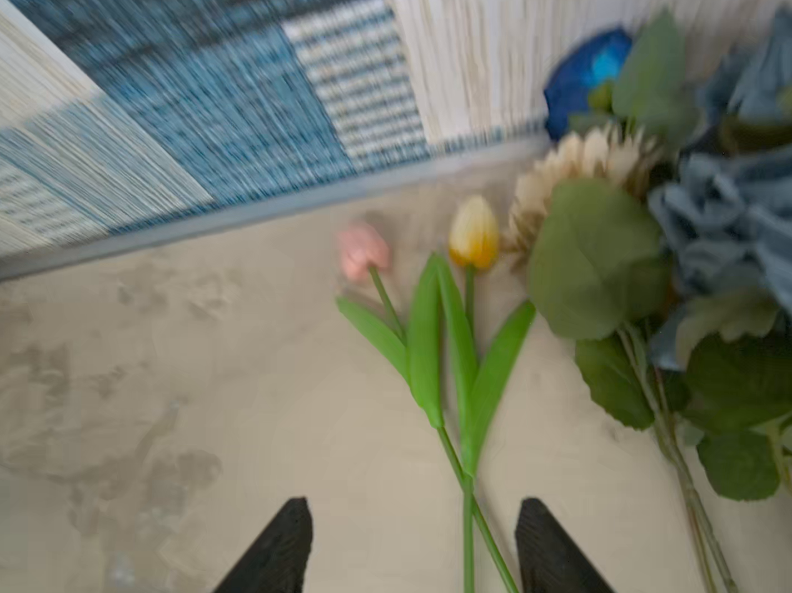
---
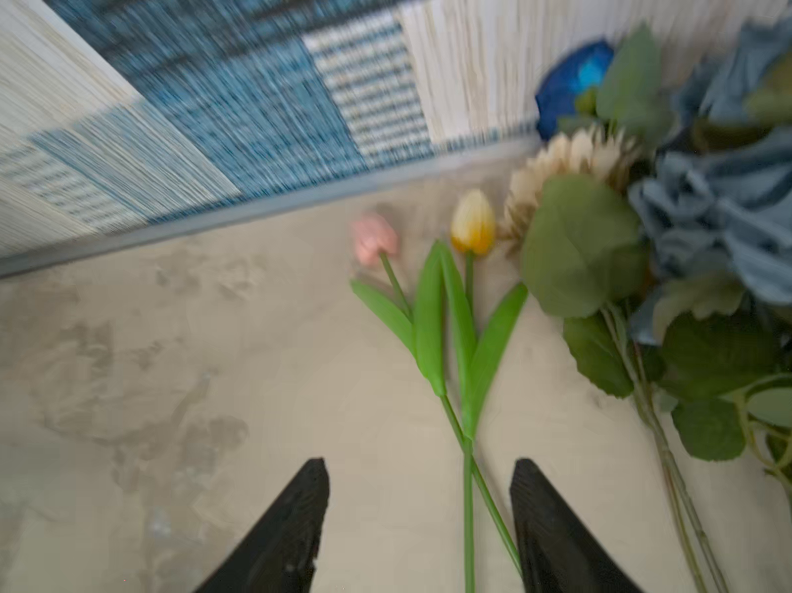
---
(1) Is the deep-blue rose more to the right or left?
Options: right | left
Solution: right
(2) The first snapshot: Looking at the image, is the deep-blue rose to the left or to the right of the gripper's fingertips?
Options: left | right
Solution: right
